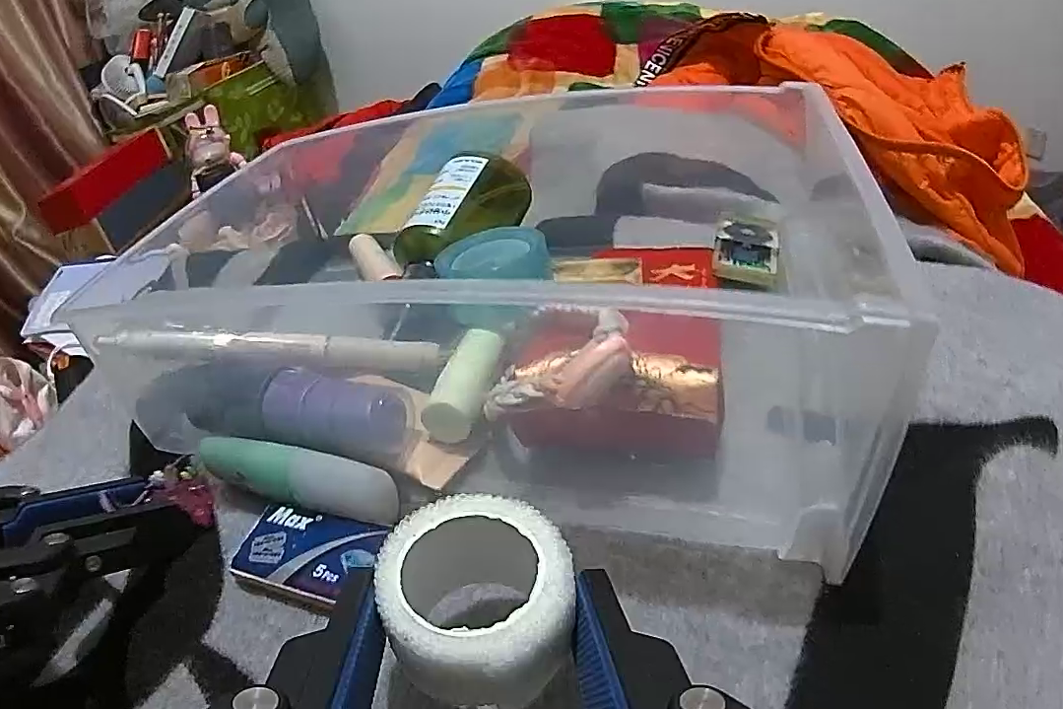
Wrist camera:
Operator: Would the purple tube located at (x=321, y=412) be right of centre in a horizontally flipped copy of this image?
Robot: yes
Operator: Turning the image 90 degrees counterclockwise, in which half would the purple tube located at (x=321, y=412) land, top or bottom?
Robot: bottom
